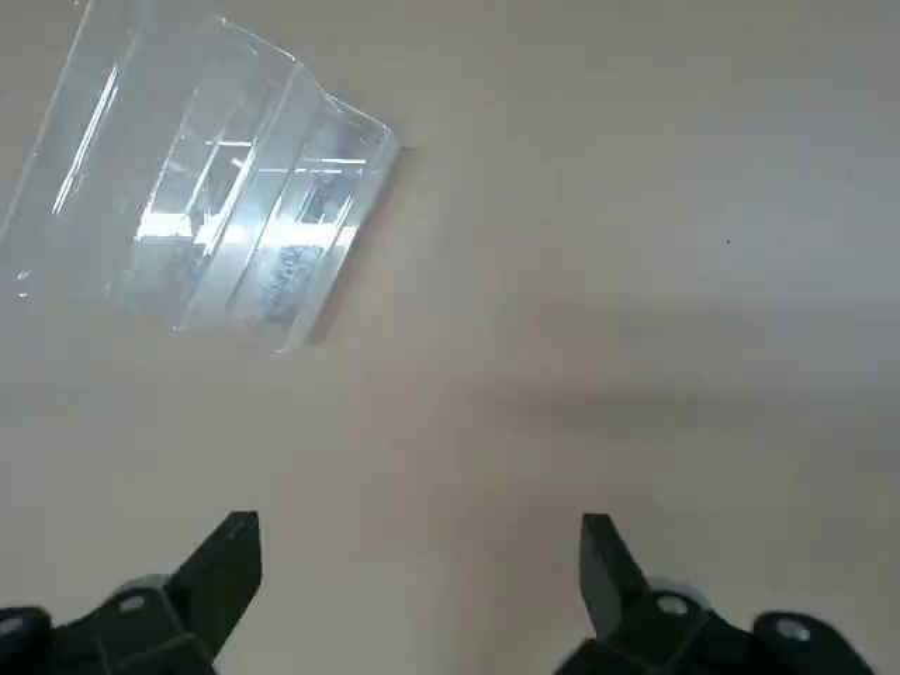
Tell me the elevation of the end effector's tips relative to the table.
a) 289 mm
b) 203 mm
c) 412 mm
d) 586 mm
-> c
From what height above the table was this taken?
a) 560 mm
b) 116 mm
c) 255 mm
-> a
